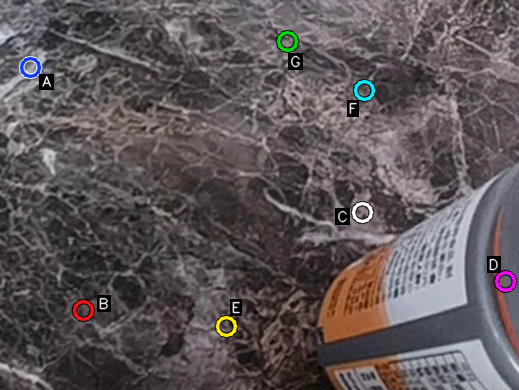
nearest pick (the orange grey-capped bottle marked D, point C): the orange grey-capped bottle marked D
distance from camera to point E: 176 mm
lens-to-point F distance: 218 mm
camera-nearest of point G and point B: point B
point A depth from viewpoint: 186 mm
